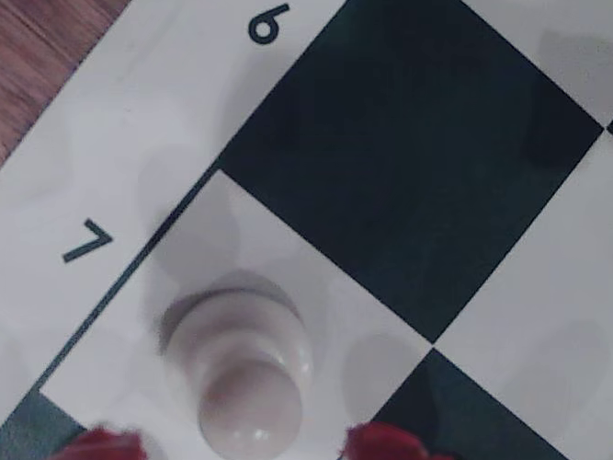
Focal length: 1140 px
What's the depth to the spot at (66, 148)? In cm, please. Answer in a sentence.
Looking through the camera, the spot at (66, 148) is about 14.3 cm away.
How far away does the spot at (0, 289) sit from the point where this was shot? In cm, please. Answer in a sentence.
By my estimate, the spot at (0, 289) is 14.3 cm from the camera.
Need depth of the spot at (304, 178) from the camera. In cm, please. Answer in a sentence.
From where the picture was taken, the spot at (304, 178) is about 14.6 cm away.
